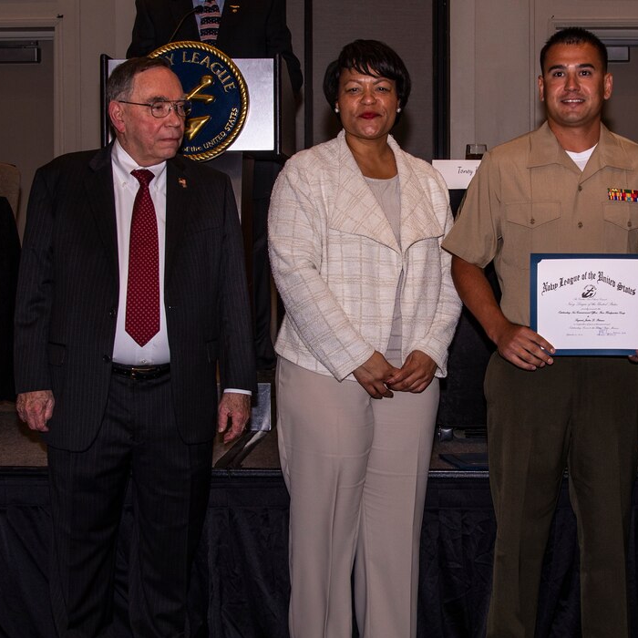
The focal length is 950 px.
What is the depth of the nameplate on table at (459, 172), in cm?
341.0
